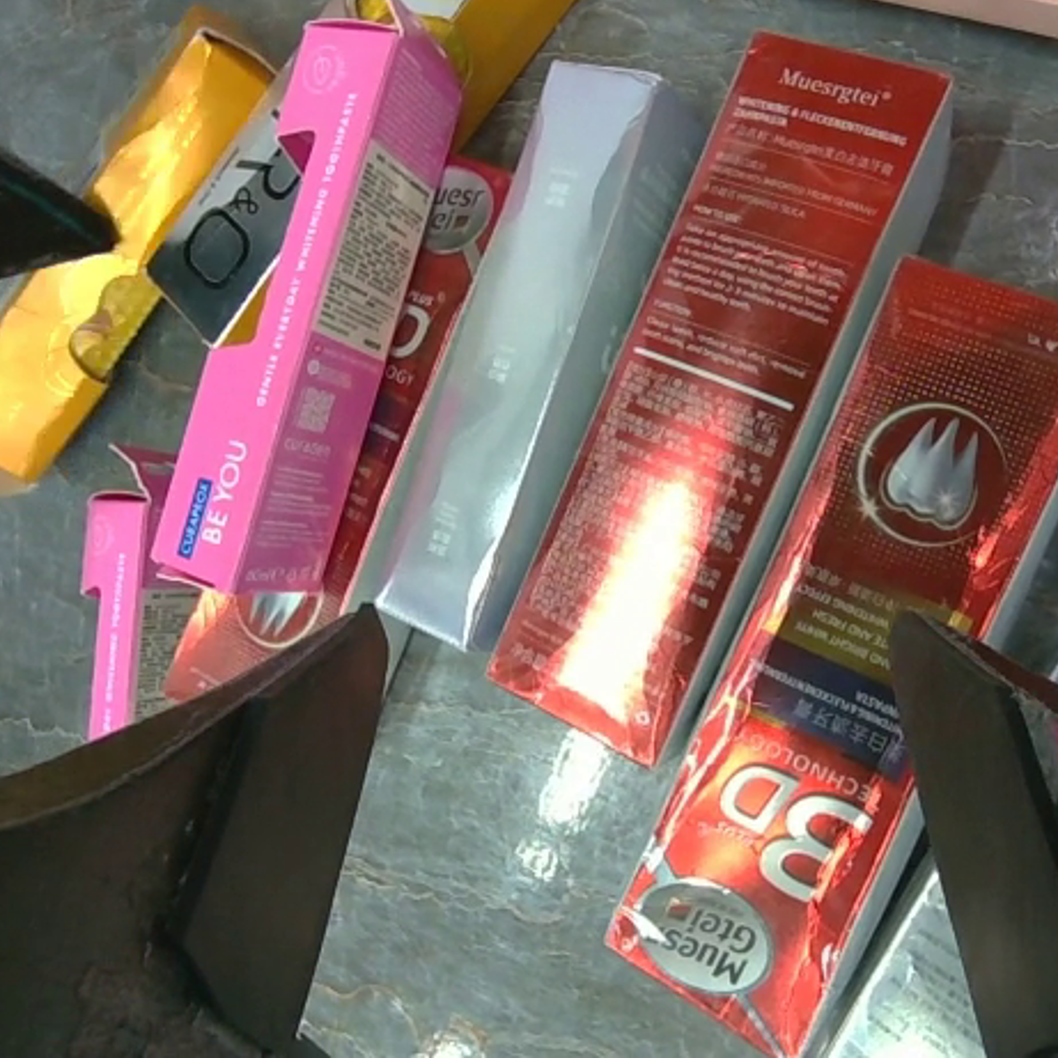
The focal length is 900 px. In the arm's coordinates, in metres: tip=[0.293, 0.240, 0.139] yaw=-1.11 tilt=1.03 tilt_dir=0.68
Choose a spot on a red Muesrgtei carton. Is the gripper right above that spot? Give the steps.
Red Muesrgtei carton: at (930, 506)
Spot straight below the gripper: (751, 630)
Offset right in the image ≈ 0.045 m
Offset up in the image ≈ 0.030 m
Image right, in the arm's axes = (cos(yaw), sin(yaw)) = (cos(-1.11), sin(-1.11)) = (0.445, -0.896)
Image up, in the arm's axes = (-sin(yaw), cos(yaw)) = (0.896, 0.445)
Move = offset right × image right + offset up × image up = 0.045 × (0.445, -0.896) + 0.030 × (0.896, 0.445) = (0.047, -0.027) m
Goal = tip + move = (0.293, 0.240) + (0.047, -0.027) = (0.340, 0.213) m
Length of the move = √(0.047² + (-0.027)²) = 0.054 m
Lined up (within 0.02 m)? 0.054 ≥ 0.02, so no
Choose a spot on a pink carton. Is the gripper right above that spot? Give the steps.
Pink carton: at (368, 115)
Spot straight below the gripper: (751, 630)
Offset right in the image ≈ -0.092 m
Offset up in the image ≈ 0.137 m
Image right, in the arm's axes = (cos(yaw), sin(yaw)) = (cos(-1.11), sin(-1.11)) = (0.445, -0.896)
Image up, in the arm's axes = (-sin(yaw), cos(yaw)) = (0.896, 0.445)
Move = offset right × image right + offset up × image up = -0.092 × (0.445, -0.896) + 0.137 × (0.896, 0.445) = (0.082, 0.143) m
Goal = tip + move = (0.293, 0.240) + (0.082, 0.143) = (0.375, 0.383) m
Length of the move = √(0.082² + 0.143²) = 0.165 m
Lined up (within 0.02 m)? 0.165 ≥ 0.02, so no
